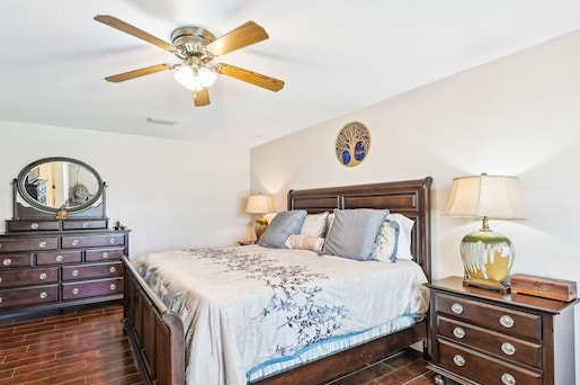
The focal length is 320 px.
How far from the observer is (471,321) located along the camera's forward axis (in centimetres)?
216

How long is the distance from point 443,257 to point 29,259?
4.31 m

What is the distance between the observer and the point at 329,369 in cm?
203

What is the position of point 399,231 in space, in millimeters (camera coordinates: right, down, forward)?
(944, 348, 2850)

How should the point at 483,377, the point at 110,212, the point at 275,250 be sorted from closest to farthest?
the point at 483,377 → the point at 275,250 → the point at 110,212

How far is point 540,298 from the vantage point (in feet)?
6.63

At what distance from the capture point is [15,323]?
10.4 ft

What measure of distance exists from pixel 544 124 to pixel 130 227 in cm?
460

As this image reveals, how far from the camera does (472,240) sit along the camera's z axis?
2.28 m

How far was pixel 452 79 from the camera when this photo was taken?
281 cm

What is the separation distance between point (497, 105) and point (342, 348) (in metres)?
2.12

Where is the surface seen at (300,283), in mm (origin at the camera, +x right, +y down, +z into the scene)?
(57, 583, 2007)

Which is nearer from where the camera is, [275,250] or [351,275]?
[351,275]

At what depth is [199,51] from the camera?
75.9 inches

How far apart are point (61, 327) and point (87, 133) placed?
8.11ft

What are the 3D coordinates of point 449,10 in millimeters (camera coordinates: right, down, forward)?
(874, -1003, 1873)

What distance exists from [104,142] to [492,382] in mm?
4803

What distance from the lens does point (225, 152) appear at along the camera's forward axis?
17.6ft

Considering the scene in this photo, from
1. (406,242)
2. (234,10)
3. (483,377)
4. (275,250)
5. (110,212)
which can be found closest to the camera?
(234,10)

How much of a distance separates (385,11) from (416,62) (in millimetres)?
784

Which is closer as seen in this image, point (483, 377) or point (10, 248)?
point (483, 377)

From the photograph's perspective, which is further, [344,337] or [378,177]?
[378,177]

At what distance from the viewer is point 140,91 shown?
2.87 m
